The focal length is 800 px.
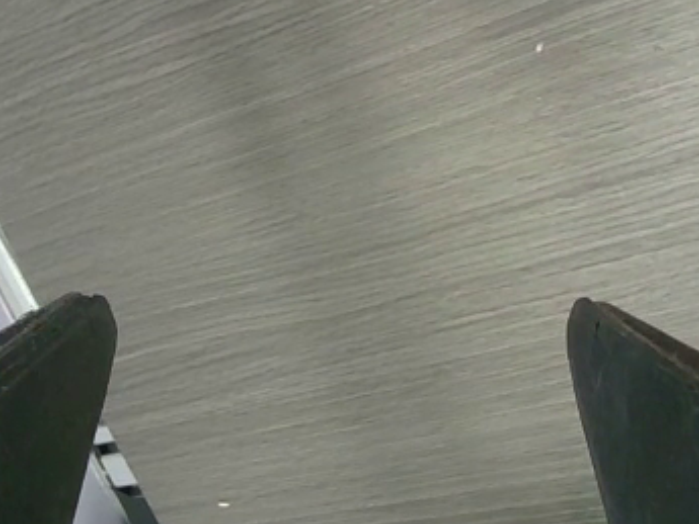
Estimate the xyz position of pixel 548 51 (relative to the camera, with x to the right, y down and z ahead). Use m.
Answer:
(0.071, -0.075, 0.278)

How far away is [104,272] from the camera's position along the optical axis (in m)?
0.380

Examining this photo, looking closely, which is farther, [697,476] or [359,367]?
[359,367]

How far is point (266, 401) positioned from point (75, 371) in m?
0.257

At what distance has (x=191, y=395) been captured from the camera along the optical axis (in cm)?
39.5

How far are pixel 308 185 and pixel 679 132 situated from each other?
14.4cm

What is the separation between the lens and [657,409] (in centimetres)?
10.9

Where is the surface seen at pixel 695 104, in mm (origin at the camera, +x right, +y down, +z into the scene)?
(120, -55, 271)

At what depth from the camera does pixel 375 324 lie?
1.138 ft

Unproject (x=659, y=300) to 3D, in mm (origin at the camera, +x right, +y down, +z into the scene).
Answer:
(119, 15, 305)

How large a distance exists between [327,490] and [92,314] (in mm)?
278

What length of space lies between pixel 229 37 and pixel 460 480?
0.724ft

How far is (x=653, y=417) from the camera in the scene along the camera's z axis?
110 millimetres

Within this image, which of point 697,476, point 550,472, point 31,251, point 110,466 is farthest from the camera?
point 110,466

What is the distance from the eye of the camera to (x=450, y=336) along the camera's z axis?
1.111 ft

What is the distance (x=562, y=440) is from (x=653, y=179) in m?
0.123

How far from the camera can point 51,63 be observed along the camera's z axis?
339mm

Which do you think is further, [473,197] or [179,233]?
[179,233]

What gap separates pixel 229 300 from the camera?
36.5cm

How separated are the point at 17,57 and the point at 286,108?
12.7cm

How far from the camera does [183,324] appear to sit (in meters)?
0.378

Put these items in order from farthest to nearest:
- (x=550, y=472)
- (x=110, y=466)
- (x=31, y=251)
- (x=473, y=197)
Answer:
1. (x=110, y=466)
2. (x=31, y=251)
3. (x=550, y=472)
4. (x=473, y=197)

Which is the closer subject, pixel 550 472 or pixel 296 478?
pixel 550 472
